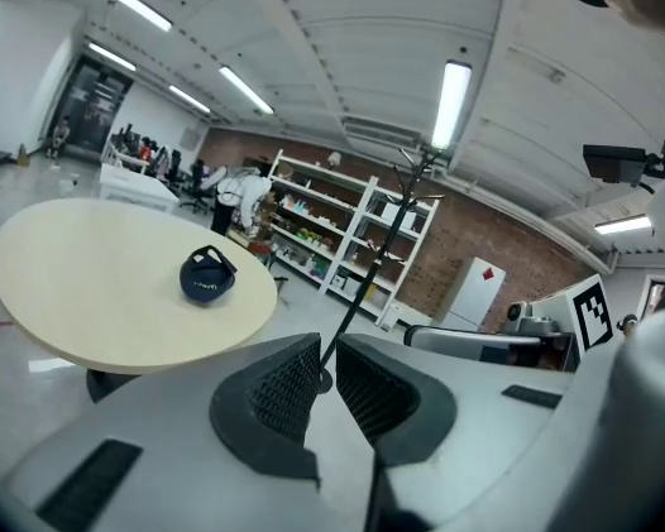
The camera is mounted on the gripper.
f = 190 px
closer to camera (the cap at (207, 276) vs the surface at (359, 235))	the cap at (207, 276)
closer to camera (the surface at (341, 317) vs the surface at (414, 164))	the surface at (414, 164)
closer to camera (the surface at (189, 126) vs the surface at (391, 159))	the surface at (391, 159)
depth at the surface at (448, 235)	2.96 meters
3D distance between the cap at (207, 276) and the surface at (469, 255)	3.56 meters
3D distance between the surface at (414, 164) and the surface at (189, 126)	6.64 meters
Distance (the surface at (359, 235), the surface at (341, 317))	1.51 meters
